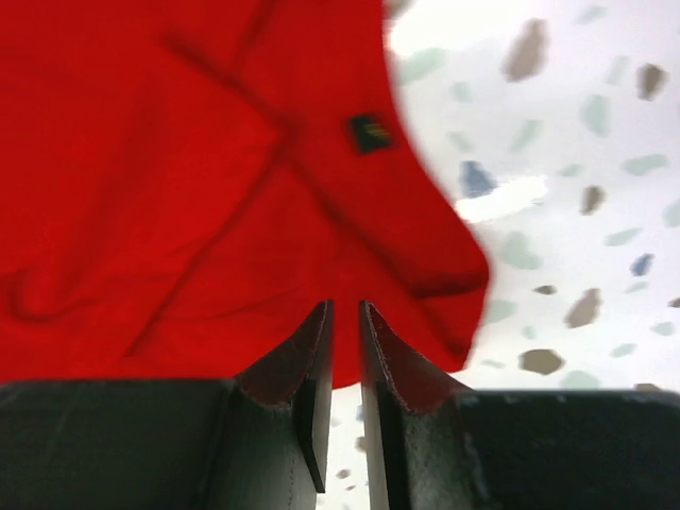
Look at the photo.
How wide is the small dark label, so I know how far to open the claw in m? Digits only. 0.013
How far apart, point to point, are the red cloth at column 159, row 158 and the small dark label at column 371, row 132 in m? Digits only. 0.095
